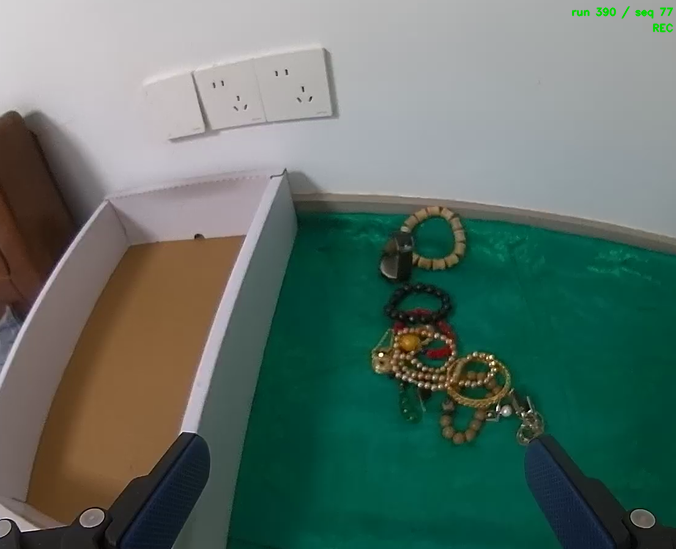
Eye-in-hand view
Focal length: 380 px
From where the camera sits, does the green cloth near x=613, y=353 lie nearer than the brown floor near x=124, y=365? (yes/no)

Yes.

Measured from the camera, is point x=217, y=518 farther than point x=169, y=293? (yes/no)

No.

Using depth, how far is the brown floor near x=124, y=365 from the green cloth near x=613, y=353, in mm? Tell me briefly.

Roughly 611 millimeters.

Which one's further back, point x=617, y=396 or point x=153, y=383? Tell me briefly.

point x=153, y=383

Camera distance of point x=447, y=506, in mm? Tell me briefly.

Looks like 281 millimeters.

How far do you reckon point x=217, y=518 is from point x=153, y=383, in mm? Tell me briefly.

Straight line: 190 millimeters.

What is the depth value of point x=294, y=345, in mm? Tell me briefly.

Close to 419 millimeters.

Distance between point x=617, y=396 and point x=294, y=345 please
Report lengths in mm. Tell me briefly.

Looks like 378 millimeters.

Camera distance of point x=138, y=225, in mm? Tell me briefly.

Its depth is about 561 millimeters.

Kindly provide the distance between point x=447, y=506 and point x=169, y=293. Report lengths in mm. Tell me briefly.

Close to 436 millimeters.

